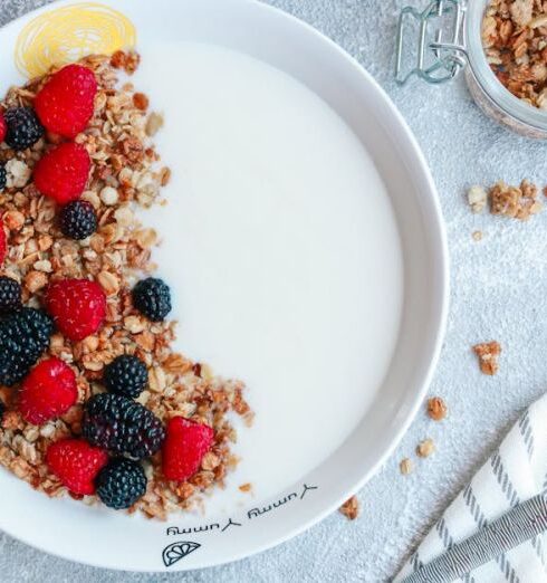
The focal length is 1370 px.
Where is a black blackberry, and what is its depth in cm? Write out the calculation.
Pixel: (122, 426)
Opposite edges: (86, 410), (161, 443)
Size in pixels = √((161 - 86)² + (443 - 410)²) = 82 px
Real size ≈ 2.8 cm
Depth = focal length · real size / size in pixels = 1370 · 2.8 / 82 = 46.8 cm
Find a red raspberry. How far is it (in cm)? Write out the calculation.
Pixel: (67, 101)
Opposite edges: (54, 132), (82, 66)
Size in pixels = √((82 - 54)² + (132 - 66)²) = 72 px
Real size ≈ 2.4 cm
Depth = focal length · real size / size in pixels = 1370 · 2.4 / 72 = 45.7 cm
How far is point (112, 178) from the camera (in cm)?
47.9
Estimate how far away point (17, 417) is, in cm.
47.5
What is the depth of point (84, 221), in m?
0.469
